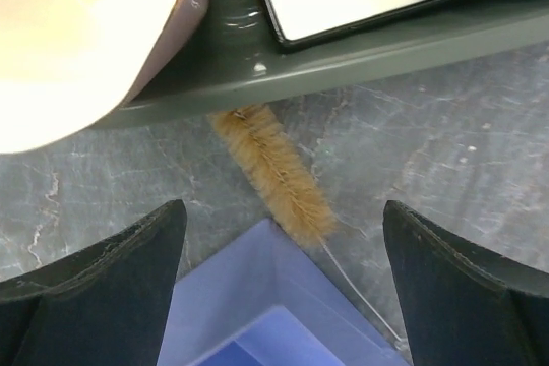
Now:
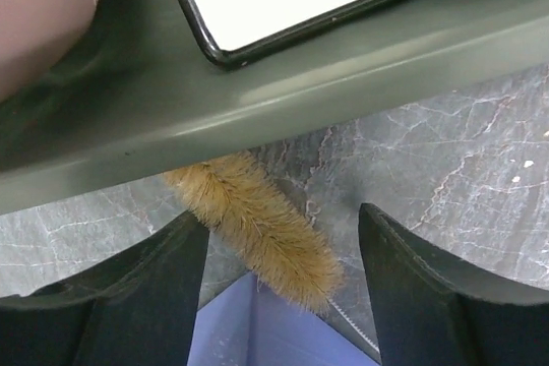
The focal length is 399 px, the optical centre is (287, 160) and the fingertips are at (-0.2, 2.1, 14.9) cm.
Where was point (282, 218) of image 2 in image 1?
[296, 172]
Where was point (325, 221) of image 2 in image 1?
[324, 182]
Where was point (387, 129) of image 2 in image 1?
[374, 114]
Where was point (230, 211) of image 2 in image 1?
[260, 163]
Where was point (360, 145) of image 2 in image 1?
[355, 125]
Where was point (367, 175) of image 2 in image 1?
[358, 148]
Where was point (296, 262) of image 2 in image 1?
[303, 211]
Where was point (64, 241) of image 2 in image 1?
[122, 185]
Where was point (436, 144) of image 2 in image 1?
[408, 129]
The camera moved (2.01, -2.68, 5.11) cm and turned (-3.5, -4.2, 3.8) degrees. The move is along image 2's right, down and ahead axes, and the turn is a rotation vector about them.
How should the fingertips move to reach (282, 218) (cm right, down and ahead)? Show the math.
Same point in image 1: (296, 172)
Lens distortion: small
Without the rotation = (296, 172) rotated by (3.5, 4.2, -3.8) degrees = (325, 146)
Parallax in y = 146 - 218 = -72 px
Pixels from centre = 146 - 160 = -14 px
Depth = (focal length * move down - pixels from centre * move ahead) / parallax = (399 * (-2.68) - (-14) * 5.11) / (-72) = (-1069.32 - (-71.54)) / (-72) = -997.78 / (-72) = 13.9 cm
Right of the camera = (x - centre x) * depth / focal length = (282 - 287) * 13.9 / 399 = -0.2 cm
Down from the camera = (y - centre y) * depth / focal length = (218 - 160) * 13.9 / 399 = 2.0 cm
Offset = (right, down, depth) - fingertips = (-0.2, 2.0, 13.9) - (-0.2, 2.1, 14.9) = (0.0, -0.1, -1.0) cm
Would closing now pinch that exact spot? yes
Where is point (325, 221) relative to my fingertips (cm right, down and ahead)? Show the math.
Same point in image 1: (324, 182)
Lens distortion: small
Without the rotation = (324, 182) rotated by (3.5, 4.2, -3.8) degrees = (354, 154)
Parallax in y = 154 - 221 = -67 px
Pixels from centre = 154 - 160 = -6 px
Depth = (focal length * move down - pixels from centre * move ahead) / parallax = (399 * (-2.68) - (-6) * 5.11) / (-67) = (-1069.32 - (-30.66)) / (-67) = -1038.66 / (-67) = 15.5 cm
Right of the camera = (x - centre x) * depth / focal length = (325 - 287) * 15.5 / 399 = 1.5 cm
Down from the camera = (y - centre y) * depth / focal length = (221 - 160) * 15.5 / 399 = 2.4 cm
Offset = (right, down, depth) - fingertips = (1.5, 2.4, 15.5) - (-0.2, 2.1, 14.9) = (1.7, 0.3, 0.6) cm
Would closing now pinch that exact spot? yes
